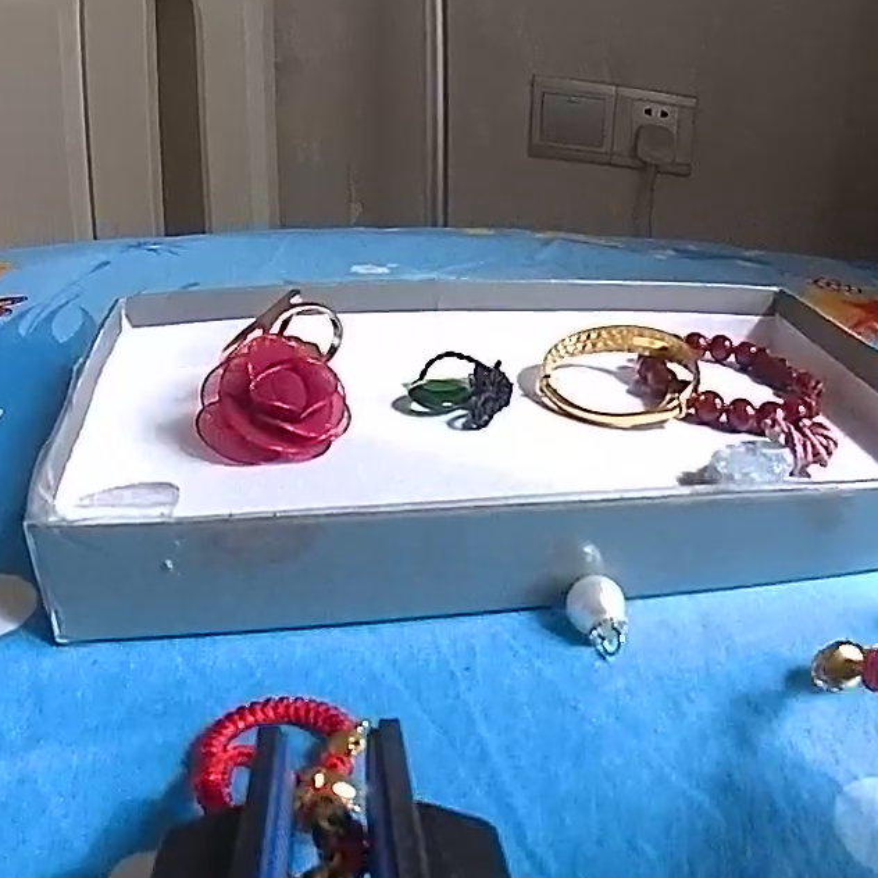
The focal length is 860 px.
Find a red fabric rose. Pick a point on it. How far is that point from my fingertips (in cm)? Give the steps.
Where the fingertips would meet: at (329, 764), depth ≈ 13.1 cm
Red fabric rose: at (275, 400), depth ≈ 25.5 cm
Ahead = object depth − fingertip depth = 25.5 − 13.1 = 12.4 cm
Right of the fingertips ≈ -1.6 cm
Down from the fingertips ≈ -7.7 cm
Straight-line distance = √(ahead² + right² + down²) = √(12.4² + (-1.6)² + (-7.7)²) = 14.7 cm
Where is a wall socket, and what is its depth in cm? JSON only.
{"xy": [577, 118], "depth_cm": 77.5}
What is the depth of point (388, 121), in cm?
81.0
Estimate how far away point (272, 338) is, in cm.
26.0
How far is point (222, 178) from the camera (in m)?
0.81
